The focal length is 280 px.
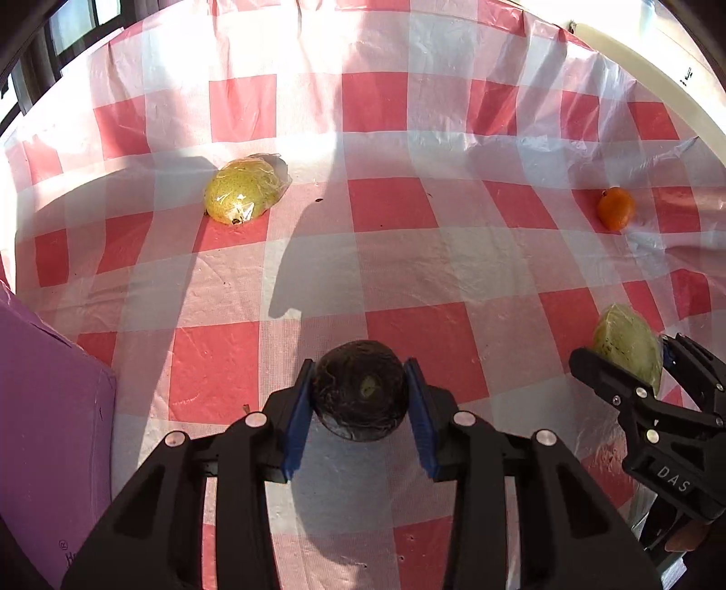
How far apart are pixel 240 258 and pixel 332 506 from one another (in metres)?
0.149

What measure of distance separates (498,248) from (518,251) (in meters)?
0.016

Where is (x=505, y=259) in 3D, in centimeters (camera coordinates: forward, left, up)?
(16.8, -9.5, 2.6)

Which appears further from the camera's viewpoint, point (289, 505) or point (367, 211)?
point (367, 211)

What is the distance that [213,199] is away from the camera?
0.166m

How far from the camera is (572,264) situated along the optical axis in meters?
0.170

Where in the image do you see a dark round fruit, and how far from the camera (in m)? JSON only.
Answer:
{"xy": [360, 390], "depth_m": 0.098}

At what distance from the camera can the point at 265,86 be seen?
0.154 m

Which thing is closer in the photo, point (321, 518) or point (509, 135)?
point (321, 518)

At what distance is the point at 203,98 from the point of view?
5.69 inches

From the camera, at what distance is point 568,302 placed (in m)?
0.154

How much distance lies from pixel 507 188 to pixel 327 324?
0.625 ft

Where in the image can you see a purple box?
(50,408)

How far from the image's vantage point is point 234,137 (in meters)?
0.180

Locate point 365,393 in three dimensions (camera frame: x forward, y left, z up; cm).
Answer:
(9.8, -0.1, -3.5)

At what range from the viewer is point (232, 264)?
0.162 m

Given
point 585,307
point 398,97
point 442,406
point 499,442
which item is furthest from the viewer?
point 398,97

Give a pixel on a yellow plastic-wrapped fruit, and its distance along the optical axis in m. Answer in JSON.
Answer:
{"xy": [245, 190], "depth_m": 0.167}

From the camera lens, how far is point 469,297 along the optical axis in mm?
154

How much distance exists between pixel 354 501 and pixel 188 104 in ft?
0.900
